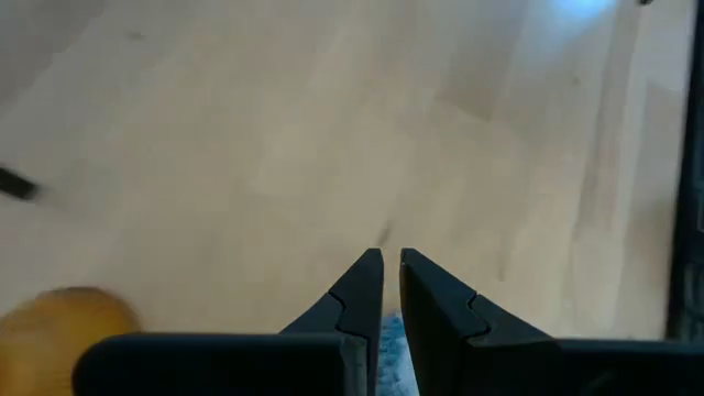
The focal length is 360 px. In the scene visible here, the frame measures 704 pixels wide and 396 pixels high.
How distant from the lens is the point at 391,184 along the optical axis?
25.8cm

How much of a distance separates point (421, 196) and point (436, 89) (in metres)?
0.094

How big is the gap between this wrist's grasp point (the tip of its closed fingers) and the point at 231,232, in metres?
0.143

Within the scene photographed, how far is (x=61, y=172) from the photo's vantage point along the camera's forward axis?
8.24 inches

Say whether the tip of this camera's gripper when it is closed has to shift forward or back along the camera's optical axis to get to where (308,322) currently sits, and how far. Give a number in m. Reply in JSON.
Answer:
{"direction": "back", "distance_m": 0.047}

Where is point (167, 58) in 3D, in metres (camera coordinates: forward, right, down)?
(0.244, -0.129, -0.099)

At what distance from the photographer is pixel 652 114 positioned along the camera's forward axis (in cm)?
34.4

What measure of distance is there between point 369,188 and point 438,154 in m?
0.064

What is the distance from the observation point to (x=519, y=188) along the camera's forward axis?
0.930ft

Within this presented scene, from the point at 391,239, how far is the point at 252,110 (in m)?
0.132

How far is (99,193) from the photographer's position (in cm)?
21.1

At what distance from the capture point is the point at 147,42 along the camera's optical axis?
9.58 inches

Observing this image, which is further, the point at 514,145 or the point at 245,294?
the point at 514,145

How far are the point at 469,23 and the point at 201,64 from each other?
0.757ft

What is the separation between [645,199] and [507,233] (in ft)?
0.493

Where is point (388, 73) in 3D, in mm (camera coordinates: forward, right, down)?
(284, 27, -102)

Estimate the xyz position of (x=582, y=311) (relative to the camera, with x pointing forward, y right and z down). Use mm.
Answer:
(267, 172, 83)

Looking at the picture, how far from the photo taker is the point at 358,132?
263mm

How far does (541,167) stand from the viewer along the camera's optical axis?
294 mm

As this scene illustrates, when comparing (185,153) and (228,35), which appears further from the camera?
(228,35)

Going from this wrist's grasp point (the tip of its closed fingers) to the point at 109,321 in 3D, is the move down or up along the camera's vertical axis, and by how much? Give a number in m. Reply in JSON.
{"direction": "down", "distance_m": 0.044}

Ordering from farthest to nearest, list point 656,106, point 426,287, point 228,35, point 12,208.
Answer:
point 656,106, point 228,35, point 12,208, point 426,287

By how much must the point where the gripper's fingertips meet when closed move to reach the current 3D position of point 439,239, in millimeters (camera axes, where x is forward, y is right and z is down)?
(145, 50, 8)

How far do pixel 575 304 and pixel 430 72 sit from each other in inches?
8.43

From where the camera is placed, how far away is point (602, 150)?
1.037 ft

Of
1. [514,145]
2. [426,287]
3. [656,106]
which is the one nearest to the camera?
[426,287]
